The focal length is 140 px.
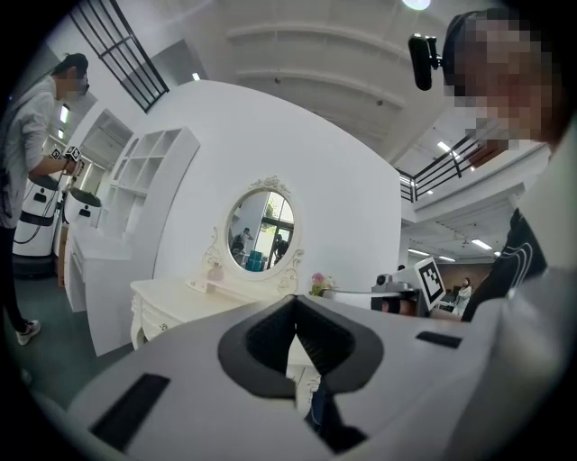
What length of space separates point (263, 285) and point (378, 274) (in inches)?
32.22

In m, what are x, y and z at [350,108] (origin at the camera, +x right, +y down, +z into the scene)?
(1.667, -3.417, 2.876)

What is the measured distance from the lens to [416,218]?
2688 millimetres

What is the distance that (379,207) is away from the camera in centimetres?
97.8

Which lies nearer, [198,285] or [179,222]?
[198,285]

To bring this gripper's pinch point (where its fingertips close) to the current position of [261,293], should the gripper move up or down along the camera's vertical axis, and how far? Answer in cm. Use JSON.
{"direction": "down", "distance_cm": 35.5}

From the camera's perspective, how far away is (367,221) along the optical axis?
3.097 ft

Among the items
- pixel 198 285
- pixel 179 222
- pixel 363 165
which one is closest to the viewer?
pixel 198 285

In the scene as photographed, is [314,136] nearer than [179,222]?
No

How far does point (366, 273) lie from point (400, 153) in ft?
13.638

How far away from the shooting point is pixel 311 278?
0.840 meters

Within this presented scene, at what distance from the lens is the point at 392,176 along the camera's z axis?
1.056 meters

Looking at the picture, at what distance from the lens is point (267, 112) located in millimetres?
1147

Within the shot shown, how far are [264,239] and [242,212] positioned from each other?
0.865 feet

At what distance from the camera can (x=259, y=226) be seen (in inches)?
36.76

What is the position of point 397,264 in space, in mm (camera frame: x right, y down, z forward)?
(845, 276, 904)

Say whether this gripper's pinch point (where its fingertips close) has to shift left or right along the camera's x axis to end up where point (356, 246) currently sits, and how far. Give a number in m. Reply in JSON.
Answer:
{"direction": "right", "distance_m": 0.456}

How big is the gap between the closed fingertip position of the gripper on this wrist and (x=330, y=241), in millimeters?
828

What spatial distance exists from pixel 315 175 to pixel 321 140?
16.06 inches

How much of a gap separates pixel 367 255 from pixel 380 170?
31.06 inches

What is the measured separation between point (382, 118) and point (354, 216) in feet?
13.531

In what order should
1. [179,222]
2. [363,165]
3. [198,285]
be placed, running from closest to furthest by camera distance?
[198,285], [179,222], [363,165]

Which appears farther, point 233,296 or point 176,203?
point 176,203

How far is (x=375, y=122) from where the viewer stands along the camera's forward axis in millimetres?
2968

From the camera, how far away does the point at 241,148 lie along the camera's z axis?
1.038m

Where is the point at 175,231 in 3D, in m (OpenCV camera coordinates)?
(-0.919, 0.017, 0.892)

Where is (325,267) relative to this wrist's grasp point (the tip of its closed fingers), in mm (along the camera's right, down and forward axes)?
(216, 198, 750)
